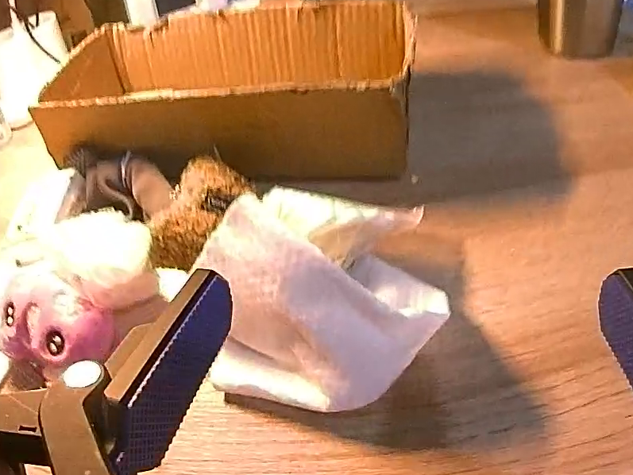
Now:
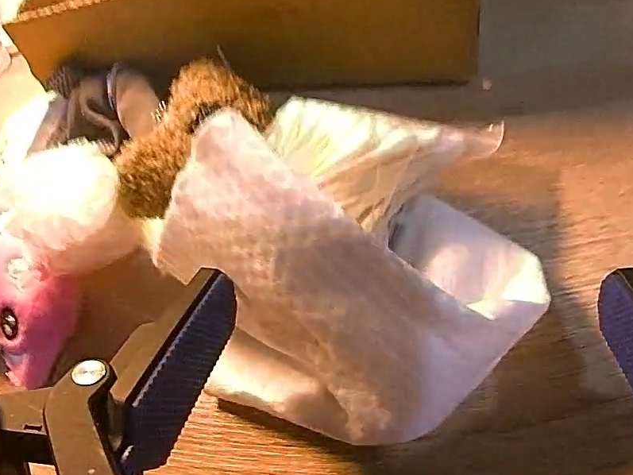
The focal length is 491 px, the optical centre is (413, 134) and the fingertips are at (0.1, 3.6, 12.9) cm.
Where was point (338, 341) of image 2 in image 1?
[318, 335]
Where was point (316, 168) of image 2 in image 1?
[300, 233]
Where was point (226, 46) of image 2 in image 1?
[219, 145]
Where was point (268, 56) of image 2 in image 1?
[252, 154]
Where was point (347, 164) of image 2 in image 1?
[317, 232]
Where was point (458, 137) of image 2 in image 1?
[392, 216]
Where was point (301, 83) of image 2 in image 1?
[278, 175]
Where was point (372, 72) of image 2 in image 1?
[330, 169]
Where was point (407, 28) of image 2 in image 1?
[356, 138]
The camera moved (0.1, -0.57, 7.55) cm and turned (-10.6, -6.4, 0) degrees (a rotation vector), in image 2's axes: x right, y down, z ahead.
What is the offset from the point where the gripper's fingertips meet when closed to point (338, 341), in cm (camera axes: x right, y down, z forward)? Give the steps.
In image 1: (318, 335)
Lens distortion: noticeable, but triangulation still works here
Corrected for the turn = (318, 335) rotated by (10.6, 6.4, 0) degrees = (378, 233)
Parallax in y = 233 − 341 = -108 px
Pixels from centre = 233 − 134 = 99 px
Depth = (focal length × move down − pixels from centre × move ahead) ÷ parallax = (491 × (-0.57) − 99 × 7.55) ÷ (-108) = (-279.87 − 747.45) ÷ (-108) = -1027.32 ÷ (-108) = 9.5 cm
Right of the camera ≈ -1.6 cm
Down from the camera ≈ 4.3 cm
From the fingertips = (right, down, depth) − fingertips = (-1.6, 4.3, 9.5) − (0.1, 3.6, 12.9) = (-1.7, 0.7, -3.4) cm
Between the fingers? maybe
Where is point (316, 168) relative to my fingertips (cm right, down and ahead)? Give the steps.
In image 1: (300, 233)
Lens distortion: too large to triangulate
Depth by eye ≈ 14.5 cm
Right of the camera = (x − centre x) × depth ÷ focal length = (316 − 413) × 14.5 ÷ 491 = -2.9 cm
Down from the camera = (y − centre y) × depth ÷ focal length = (168 − 134) × 14.5 ÷ 491 = 1.0 cm
From the fingertips = (right, down, depth) − fingertips = (-2.9, 1.0, 14.5) − (0.1, 3.6, 12.9) = (-3.0, -2.6, 1.6) cm
Between the fingers? no
